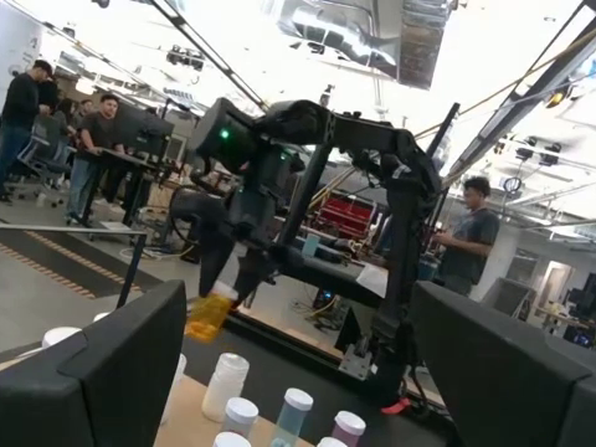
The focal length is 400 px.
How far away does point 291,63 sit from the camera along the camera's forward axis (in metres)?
4.225

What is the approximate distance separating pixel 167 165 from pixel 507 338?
3506 millimetres

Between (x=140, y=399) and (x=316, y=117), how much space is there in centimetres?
48.5

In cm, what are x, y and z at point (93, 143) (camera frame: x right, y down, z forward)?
(-163.5, -64.2, 308.1)

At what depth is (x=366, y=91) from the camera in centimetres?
428.1

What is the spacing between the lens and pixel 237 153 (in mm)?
437

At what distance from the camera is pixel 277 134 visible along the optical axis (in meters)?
0.483

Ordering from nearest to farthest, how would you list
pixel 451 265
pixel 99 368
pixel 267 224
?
pixel 99 368, pixel 267 224, pixel 451 265

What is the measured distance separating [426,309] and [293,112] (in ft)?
1.391

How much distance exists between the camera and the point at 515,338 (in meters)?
0.075

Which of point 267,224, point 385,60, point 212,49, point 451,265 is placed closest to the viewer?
point 267,224

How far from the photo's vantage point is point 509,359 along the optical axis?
0.239ft

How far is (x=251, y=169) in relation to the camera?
45.9 centimetres

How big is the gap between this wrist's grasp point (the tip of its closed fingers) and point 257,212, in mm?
358

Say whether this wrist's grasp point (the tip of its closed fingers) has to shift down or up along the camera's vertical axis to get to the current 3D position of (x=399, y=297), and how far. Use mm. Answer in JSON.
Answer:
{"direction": "down", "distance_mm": 95}

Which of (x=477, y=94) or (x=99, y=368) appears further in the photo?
(x=477, y=94)

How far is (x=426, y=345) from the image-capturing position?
103mm

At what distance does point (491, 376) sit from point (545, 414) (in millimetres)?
13

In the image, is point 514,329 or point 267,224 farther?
point 267,224

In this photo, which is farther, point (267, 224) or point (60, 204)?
point (60, 204)

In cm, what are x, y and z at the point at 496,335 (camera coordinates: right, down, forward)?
(3.6, 2.1, 7.6)

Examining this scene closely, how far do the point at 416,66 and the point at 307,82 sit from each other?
1365 mm

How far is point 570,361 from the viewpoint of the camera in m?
0.066

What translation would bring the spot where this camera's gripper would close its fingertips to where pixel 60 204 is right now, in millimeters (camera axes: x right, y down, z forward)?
(-2286, -206, 3556)

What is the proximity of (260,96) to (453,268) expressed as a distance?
9.705ft

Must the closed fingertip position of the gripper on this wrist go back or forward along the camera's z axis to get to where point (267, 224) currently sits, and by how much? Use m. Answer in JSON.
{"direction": "forward", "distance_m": 0.363}

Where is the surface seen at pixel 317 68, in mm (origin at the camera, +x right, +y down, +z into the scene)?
(190, -1613, 4231)
